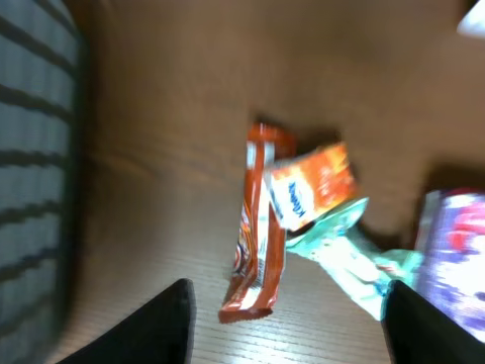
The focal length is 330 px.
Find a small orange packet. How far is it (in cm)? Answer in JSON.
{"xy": [309, 183], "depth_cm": 26.4}
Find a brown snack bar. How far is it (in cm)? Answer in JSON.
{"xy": [251, 297], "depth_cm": 27.8}
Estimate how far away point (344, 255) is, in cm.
27.5
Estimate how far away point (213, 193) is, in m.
0.31
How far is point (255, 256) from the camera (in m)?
0.28
